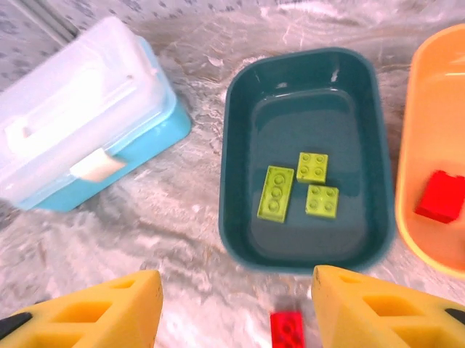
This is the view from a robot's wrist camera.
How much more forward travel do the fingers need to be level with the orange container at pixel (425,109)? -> 249 millimeters
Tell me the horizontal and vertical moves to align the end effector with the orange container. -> 217 millimeters right and 3 millimeters up
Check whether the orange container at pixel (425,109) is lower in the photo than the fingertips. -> No
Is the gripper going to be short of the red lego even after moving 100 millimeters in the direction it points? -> Yes
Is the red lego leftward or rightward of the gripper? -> Right
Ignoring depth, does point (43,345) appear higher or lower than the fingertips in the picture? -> Lower
